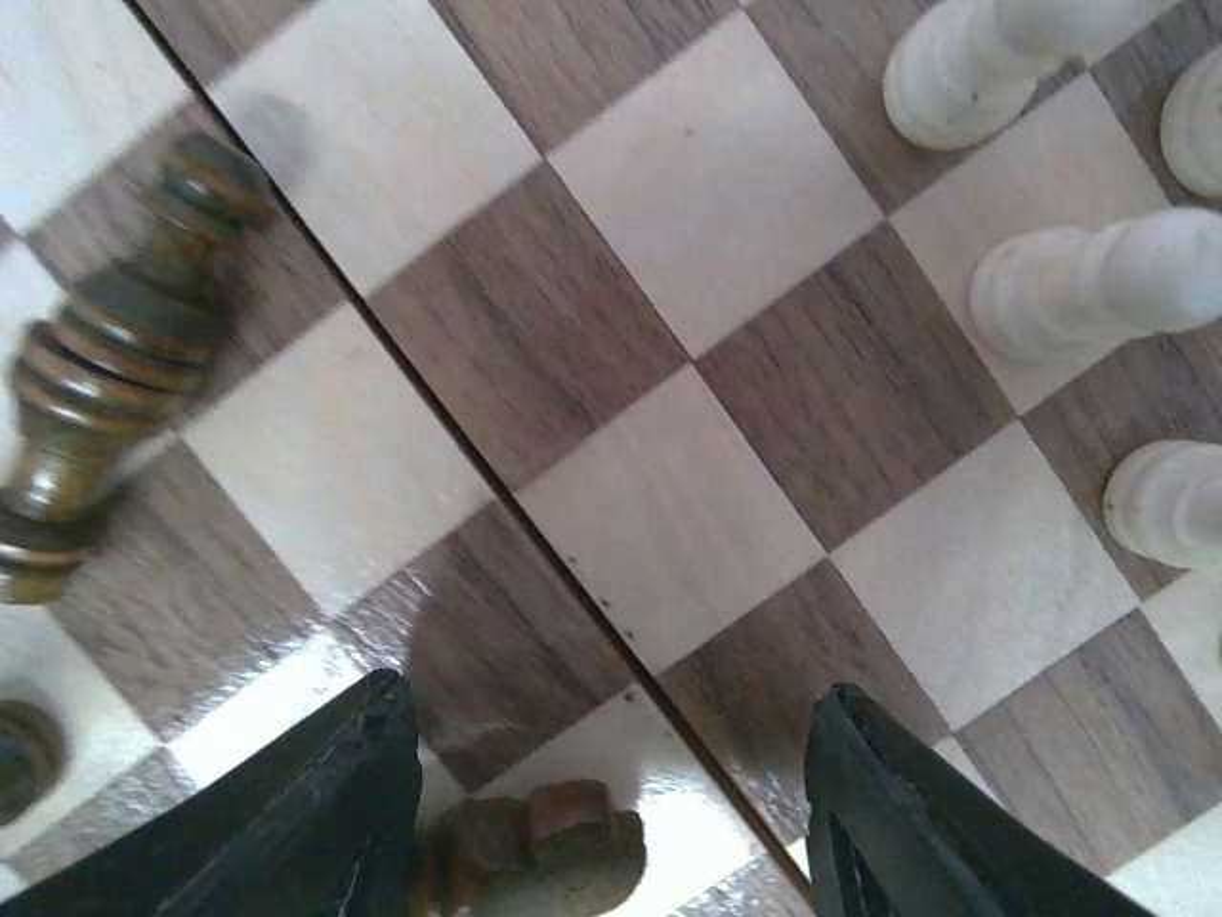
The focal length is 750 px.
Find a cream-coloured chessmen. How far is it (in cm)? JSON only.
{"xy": [965, 71], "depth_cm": 7.8}
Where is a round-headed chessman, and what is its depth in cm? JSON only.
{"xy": [1165, 491], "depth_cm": 8.8}
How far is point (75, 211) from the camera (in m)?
0.091
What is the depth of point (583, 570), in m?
0.097
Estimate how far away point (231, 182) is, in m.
0.082
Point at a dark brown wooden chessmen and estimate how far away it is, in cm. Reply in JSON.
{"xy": [104, 373], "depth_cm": 8.0}
